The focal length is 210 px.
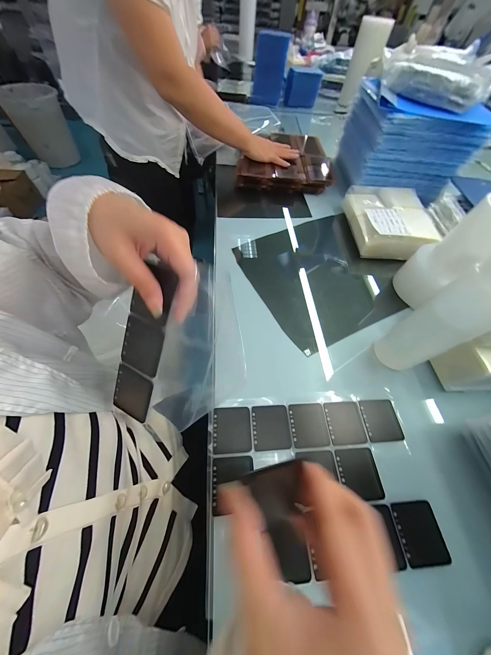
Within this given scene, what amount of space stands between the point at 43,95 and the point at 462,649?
9.532 feet

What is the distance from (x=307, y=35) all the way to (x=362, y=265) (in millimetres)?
1885

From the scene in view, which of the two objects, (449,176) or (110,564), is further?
(449,176)

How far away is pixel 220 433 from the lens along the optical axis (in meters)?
0.280

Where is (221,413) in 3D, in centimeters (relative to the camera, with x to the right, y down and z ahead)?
(-3.3, 11.9, 29.3)

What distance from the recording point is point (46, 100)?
1.525 m

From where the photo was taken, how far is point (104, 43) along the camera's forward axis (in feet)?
1.537

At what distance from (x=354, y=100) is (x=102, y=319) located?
1006mm

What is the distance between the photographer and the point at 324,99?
106.6 centimetres

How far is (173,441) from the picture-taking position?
363 millimetres

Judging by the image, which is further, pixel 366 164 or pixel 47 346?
pixel 366 164

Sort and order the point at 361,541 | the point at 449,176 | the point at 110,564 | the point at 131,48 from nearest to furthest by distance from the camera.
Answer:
the point at 361,541, the point at 110,564, the point at 131,48, the point at 449,176

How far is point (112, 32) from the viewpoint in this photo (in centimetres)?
44.3

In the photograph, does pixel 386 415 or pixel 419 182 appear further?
pixel 419 182

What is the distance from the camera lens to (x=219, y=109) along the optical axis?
1.637ft

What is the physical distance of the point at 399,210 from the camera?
48.1cm

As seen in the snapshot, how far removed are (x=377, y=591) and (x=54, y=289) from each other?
1.274 ft

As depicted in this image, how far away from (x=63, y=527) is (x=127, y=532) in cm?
9.3

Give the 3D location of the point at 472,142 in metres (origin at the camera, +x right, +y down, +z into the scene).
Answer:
(0.498, -0.407, 0.466)

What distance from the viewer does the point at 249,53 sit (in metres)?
1.517

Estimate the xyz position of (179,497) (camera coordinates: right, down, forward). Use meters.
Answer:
(-0.097, 0.248, 0.310)

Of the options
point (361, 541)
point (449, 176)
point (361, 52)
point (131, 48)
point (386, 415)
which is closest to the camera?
point (361, 541)

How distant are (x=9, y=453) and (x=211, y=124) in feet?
2.300
